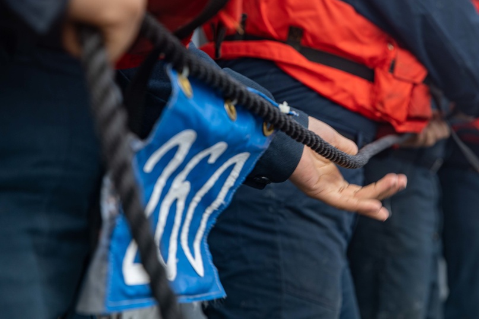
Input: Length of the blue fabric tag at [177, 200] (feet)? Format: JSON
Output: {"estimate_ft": 1.1}
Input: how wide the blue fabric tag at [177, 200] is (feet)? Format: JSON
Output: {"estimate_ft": 0.5}
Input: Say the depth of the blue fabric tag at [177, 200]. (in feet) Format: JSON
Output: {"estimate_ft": 4.7}
